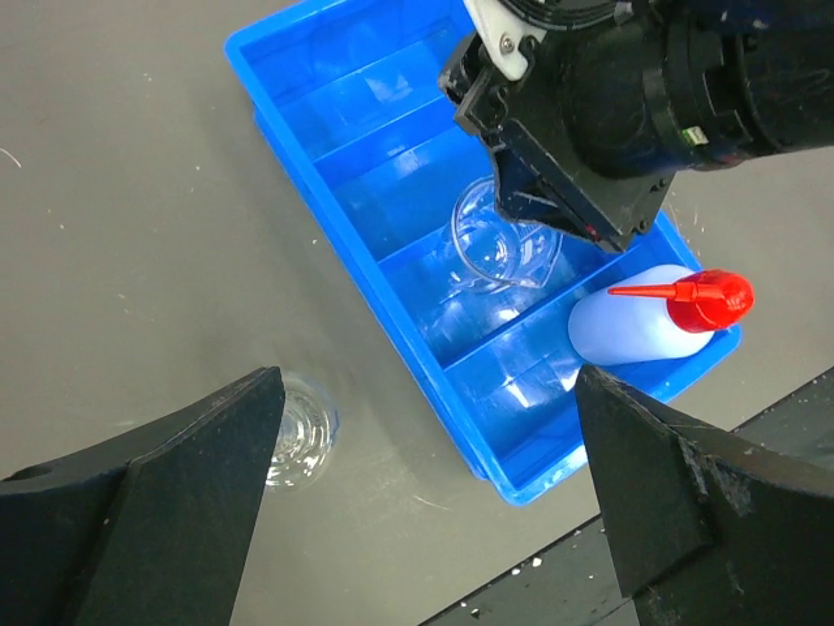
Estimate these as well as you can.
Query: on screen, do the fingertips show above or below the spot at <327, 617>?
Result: above
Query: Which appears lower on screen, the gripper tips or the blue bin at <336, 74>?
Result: the gripper tips
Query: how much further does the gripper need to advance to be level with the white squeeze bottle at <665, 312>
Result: about 11.1 centimeters
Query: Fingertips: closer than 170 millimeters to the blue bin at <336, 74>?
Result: no
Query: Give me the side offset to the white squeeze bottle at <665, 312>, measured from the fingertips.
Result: right: 13.9 centimeters
